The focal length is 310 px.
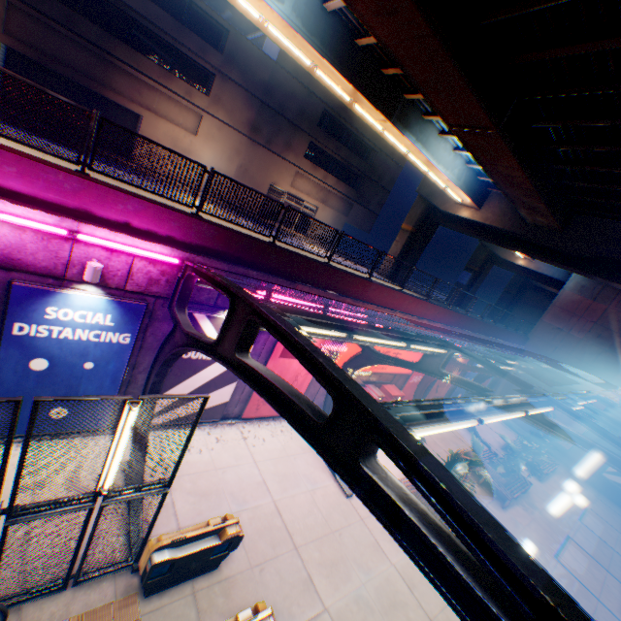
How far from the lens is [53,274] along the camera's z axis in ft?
22.6

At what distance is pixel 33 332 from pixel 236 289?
17.9 feet

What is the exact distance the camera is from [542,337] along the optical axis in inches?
1053

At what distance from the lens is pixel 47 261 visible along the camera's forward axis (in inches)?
265

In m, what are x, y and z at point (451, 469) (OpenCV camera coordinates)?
(5.50, 6.18, 12.09)

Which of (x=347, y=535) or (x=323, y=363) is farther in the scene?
(x=347, y=535)

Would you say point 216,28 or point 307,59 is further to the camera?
point 216,28

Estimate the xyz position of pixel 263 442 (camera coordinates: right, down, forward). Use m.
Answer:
(-1.83, 5.16, 12.09)

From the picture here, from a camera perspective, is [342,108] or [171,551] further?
[342,108]

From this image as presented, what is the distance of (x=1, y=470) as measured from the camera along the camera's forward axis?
432cm

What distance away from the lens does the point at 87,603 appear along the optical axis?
6133 mm

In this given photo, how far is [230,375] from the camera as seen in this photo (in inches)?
432

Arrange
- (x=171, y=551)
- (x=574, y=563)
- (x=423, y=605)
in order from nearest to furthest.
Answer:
(x=171, y=551)
(x=423, y=605)
(x=574, y=563)

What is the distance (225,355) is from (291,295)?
442cm

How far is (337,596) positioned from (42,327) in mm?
10078

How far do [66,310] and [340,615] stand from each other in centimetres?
1013

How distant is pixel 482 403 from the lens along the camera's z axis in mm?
4941

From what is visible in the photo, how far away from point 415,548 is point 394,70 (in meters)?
16.0

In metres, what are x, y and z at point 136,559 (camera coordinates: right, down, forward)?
(-3.88, 5.54, 6.91)

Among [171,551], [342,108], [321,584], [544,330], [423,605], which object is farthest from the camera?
[342,108]

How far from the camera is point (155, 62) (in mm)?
22250

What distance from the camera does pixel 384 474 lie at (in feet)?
9.56

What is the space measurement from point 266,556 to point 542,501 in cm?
1766
